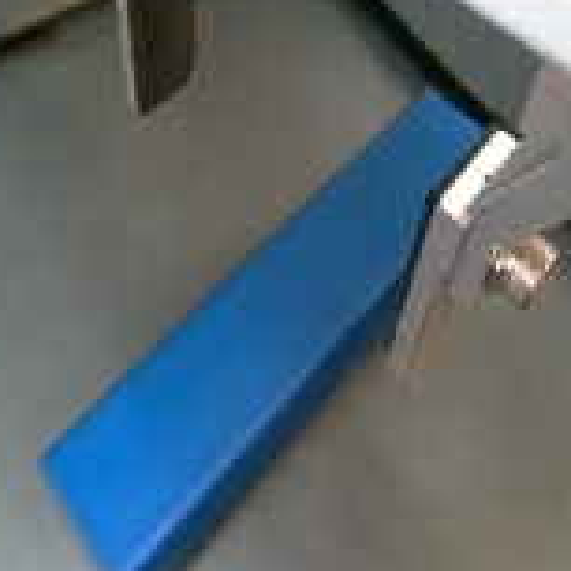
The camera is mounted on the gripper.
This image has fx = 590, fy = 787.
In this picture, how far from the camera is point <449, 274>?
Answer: 11.5 centimetres
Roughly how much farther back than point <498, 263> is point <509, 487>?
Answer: 4.6 centimetres
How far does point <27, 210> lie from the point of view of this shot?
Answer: 18.9 centimetres
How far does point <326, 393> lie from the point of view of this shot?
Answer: 15.8 centimetres
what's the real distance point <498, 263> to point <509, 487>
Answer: 6.6 centimetres
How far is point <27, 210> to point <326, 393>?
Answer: 10.9 centimetres
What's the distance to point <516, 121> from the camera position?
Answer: 20.6 centimetres
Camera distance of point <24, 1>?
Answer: 22.1 centimetres
